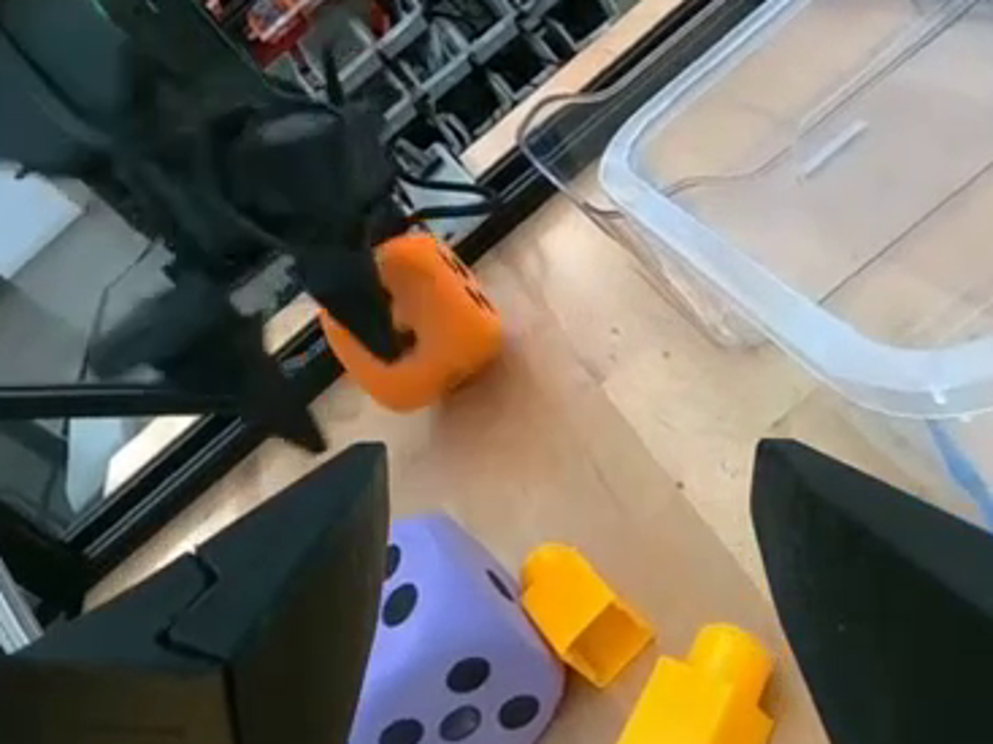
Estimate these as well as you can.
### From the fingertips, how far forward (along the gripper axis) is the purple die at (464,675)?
about 155 millimetres

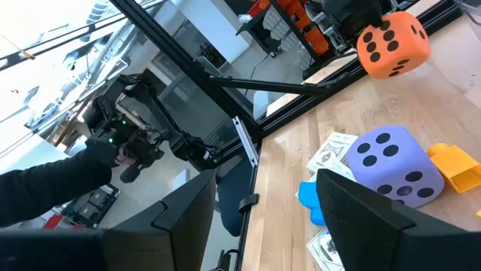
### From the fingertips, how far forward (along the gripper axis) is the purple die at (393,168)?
about 144 millimetres

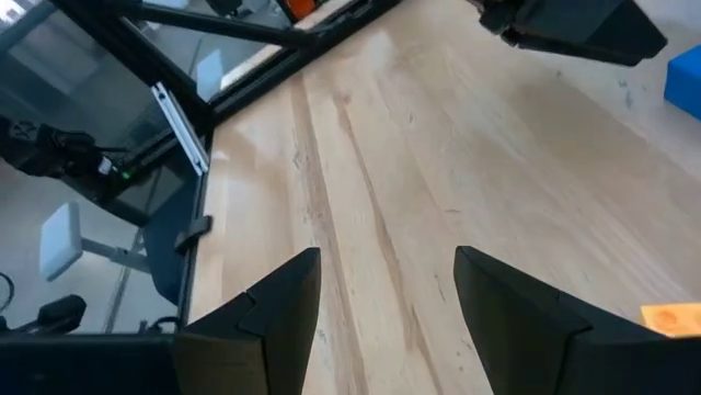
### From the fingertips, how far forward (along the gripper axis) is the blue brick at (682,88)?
about 138 millimetres

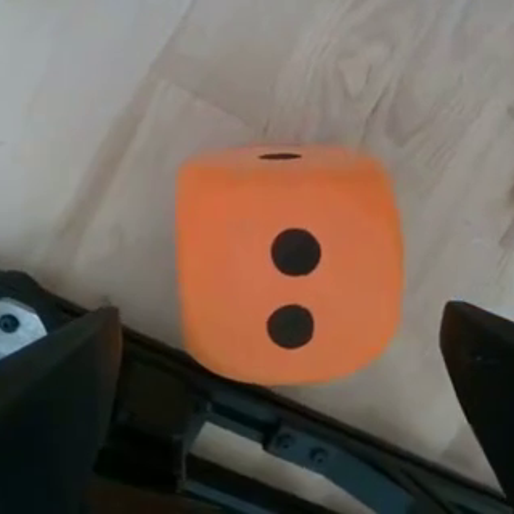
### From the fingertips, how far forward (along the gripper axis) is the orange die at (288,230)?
about 68 millimetres

